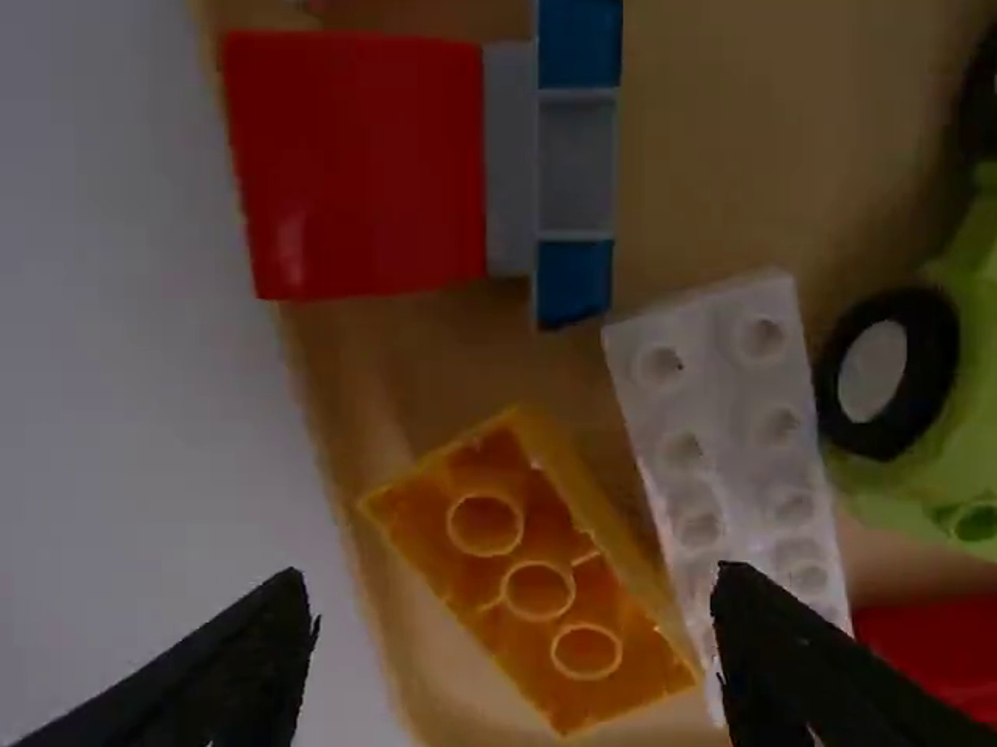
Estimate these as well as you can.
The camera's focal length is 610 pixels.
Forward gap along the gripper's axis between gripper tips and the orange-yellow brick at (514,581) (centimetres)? 1.4cm
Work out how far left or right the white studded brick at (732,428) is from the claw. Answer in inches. right by 1.5in
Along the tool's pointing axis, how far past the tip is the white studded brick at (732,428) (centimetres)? 2.4cm
